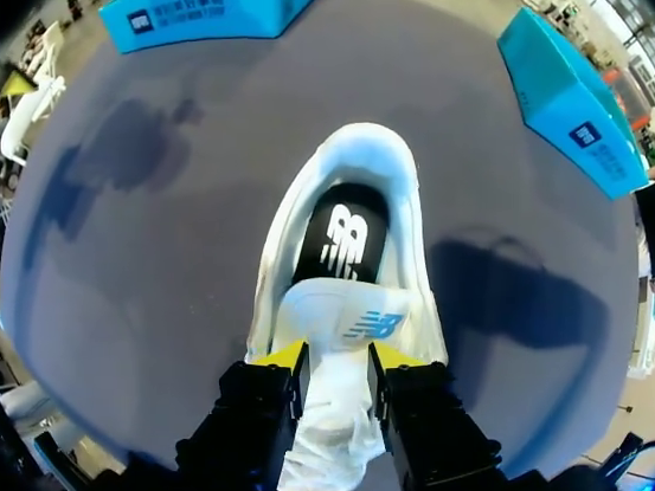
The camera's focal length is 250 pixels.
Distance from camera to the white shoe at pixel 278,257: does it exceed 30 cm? No
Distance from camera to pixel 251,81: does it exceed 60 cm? No
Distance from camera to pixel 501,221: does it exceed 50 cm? No
